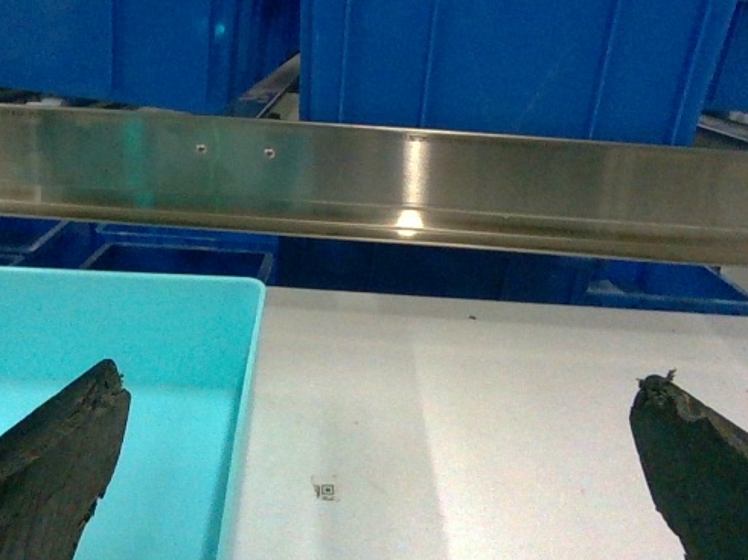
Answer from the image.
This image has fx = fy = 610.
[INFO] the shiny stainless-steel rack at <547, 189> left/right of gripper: Right
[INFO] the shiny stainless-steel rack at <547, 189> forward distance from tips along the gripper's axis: 15.1 inches
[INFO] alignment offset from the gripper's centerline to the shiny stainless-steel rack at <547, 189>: Right 6.7 inches, down 5.6 inches
